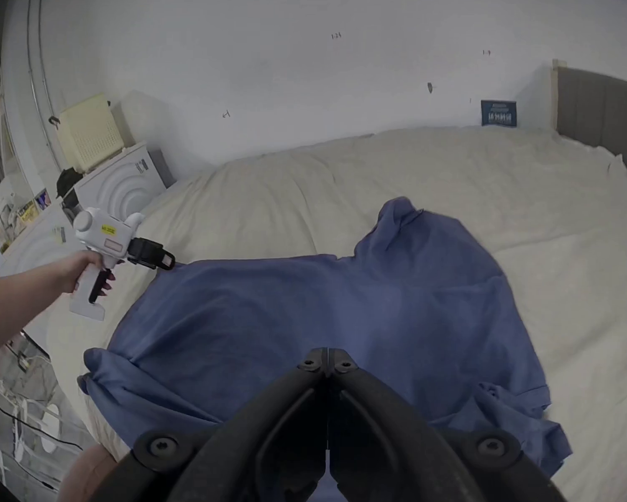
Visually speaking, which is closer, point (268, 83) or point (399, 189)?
point (399, 189)

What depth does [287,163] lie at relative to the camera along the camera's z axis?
2.668 feet

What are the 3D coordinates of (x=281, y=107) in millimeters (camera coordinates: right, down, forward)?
(-155, -661, 969)

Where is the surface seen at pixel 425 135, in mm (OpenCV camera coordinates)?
(396, -414, 723)

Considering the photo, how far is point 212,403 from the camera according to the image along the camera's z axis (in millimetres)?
217

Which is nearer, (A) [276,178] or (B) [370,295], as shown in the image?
(B) [370,295]

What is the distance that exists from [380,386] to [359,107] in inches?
41.72

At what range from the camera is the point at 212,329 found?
30.0cm

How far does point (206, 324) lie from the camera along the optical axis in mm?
306

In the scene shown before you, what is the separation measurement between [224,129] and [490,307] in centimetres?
133.2

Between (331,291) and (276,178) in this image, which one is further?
(276,178)

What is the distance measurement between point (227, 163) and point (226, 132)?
171mm

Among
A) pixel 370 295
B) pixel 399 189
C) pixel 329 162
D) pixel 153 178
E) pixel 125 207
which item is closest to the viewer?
pixel 370 295

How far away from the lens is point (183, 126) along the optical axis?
1.147 m

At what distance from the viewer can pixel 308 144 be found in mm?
1060

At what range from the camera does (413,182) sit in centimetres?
46.4

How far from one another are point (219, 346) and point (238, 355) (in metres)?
0.033

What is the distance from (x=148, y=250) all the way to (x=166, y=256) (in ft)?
0.145

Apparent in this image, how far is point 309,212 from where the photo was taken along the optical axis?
47.4 cm

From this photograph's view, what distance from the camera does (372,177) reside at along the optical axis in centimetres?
53.0

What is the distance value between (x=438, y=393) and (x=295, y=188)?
0.540m

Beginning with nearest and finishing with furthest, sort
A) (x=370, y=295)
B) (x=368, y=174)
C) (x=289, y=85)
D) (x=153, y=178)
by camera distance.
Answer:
1. (x=370, y=295)
2. (x=368, y=174)
3. (x=289, y=85)
4. (x=153, y=178)

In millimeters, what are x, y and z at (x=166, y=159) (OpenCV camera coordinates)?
(-1006, -610, 1340)
